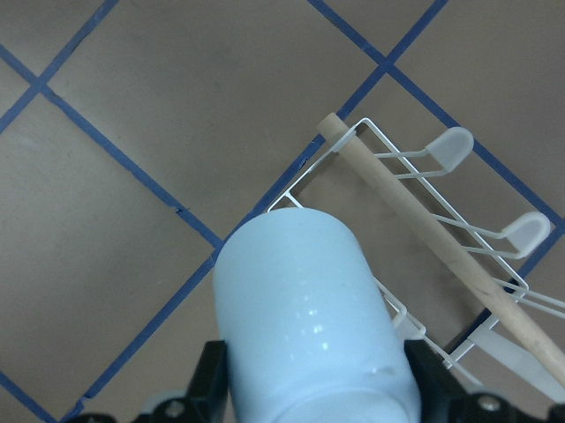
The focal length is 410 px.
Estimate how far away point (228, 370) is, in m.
0.147
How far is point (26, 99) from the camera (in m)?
0.395
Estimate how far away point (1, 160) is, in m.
0.396
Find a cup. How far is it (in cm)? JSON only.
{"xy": [309, 317], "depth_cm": 14.2}
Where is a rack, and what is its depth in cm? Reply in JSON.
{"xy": [451, 149], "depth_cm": 24.4}
